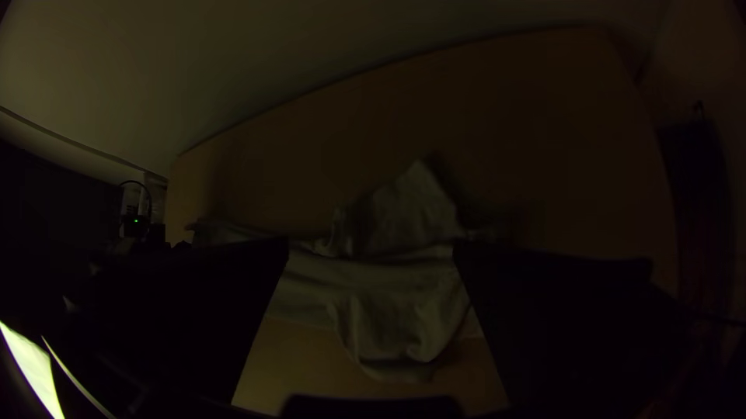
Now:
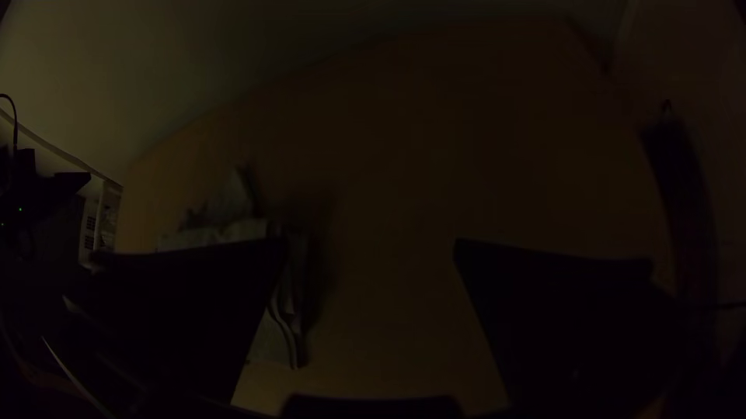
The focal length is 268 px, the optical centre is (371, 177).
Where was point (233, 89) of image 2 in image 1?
[280, 91]
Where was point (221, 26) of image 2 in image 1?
[265, 36]
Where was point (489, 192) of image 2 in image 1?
[528, 214]
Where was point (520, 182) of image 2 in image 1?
[555, 206]
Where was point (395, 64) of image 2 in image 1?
[445, 77]
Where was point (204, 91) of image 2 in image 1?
[250, 93]
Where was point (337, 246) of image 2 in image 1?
[395, 254]
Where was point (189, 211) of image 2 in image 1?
[245, 213]
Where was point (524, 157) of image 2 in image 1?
[561, 182]
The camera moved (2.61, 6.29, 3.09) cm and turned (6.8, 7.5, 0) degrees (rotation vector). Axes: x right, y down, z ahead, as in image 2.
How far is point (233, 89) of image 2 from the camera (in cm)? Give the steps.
Same point in image 1: (280, 91)
Lens distortion: too large to triangulate
Depth by eye ≈ 48.7 cm
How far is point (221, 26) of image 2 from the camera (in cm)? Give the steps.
Same point in image 1: (265, 36)
Lens distortion: too large to triangulate
Depth by eye ≈ 34.5 cm
